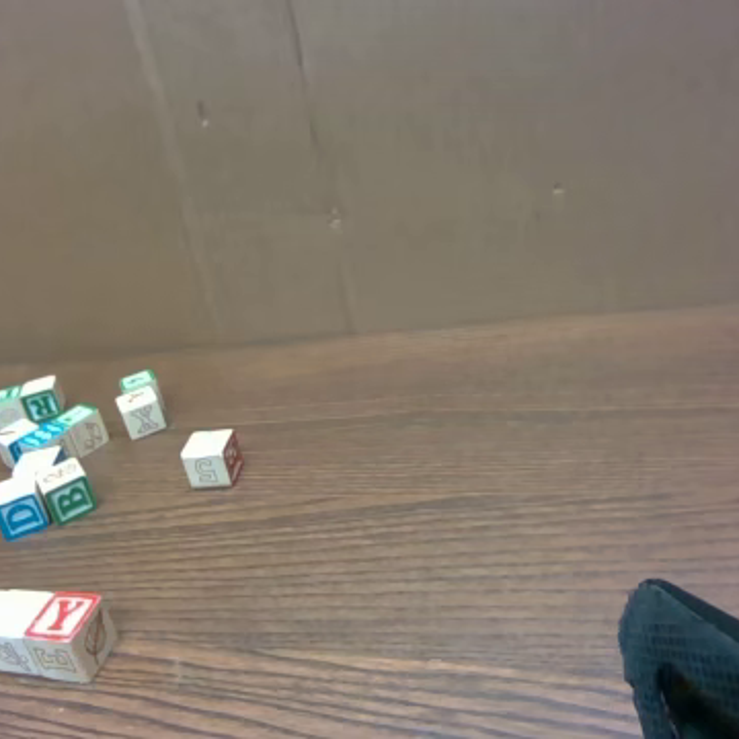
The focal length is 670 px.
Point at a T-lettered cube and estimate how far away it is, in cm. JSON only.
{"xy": [212, 452], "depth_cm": 45.4}
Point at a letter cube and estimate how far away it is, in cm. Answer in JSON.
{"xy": [19, 514], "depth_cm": 45.6}
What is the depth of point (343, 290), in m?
0.636
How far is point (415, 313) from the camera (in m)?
0.627
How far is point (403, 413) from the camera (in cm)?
50.4
